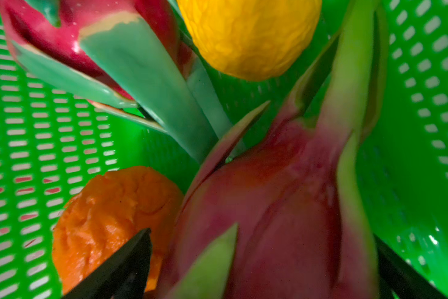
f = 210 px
[request] Treating the picture as a map oriented with north at the top, which is further south: the orange fruit at (130, 200) or the dragon fruit at (88, 15)?
[reply] the orange fruit
[request] Turned upside down, would this picture show the orange fruit at (130, 200) on the gripper's right?
[reply] yes
